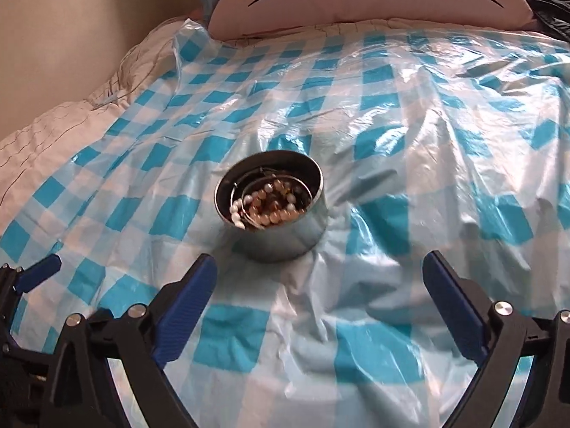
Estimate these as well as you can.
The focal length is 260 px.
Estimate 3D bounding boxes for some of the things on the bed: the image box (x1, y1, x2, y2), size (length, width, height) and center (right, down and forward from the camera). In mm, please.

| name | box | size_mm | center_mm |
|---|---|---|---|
| round metal bowl | [214, 150, 328, 263] | [101, 98, 30] | [-12, -12, 236] |

